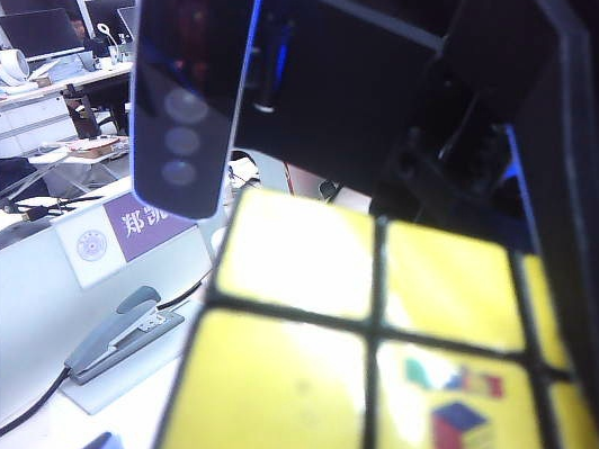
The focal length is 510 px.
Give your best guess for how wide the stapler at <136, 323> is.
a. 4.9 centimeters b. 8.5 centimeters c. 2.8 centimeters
a
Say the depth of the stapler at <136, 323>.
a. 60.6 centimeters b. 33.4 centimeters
a
